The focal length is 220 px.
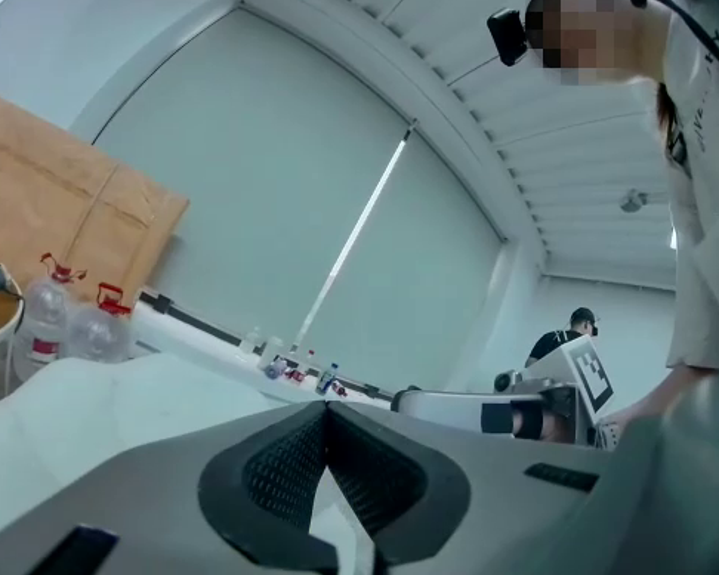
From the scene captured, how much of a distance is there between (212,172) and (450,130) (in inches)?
80.14

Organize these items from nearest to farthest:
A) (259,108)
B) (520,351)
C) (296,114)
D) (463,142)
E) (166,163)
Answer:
(166,163), (259,108), (296,114), (463,142), (520,351)

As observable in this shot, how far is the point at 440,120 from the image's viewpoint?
1.76m

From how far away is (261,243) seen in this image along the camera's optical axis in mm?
1291

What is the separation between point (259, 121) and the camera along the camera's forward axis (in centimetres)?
119.1

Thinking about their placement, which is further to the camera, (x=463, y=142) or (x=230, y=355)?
(x=463, y=142)

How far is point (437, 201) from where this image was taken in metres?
2.05

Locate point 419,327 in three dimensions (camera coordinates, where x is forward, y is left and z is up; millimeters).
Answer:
(2061, -562, -369)

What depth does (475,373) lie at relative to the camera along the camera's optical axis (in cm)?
228.5

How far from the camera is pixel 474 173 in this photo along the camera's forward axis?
7.006ft

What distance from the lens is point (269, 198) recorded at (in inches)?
50.84

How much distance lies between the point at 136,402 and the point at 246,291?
3.226ft

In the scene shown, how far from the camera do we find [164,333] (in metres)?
0.85

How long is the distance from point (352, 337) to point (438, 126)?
6.714 ft

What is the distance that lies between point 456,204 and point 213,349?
245.8 cm

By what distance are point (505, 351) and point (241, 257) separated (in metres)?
3.09

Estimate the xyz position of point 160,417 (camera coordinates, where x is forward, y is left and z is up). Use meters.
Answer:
(0.365, 0.474, -0.323)

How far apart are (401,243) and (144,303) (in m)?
1.91

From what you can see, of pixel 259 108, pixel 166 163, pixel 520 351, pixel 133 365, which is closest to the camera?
pixel 133 365

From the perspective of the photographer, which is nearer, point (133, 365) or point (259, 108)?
point (133, 365)

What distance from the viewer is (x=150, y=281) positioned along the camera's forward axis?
0.95 m

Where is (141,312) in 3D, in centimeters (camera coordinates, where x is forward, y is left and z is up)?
(85.8, 116.2, -13.1)
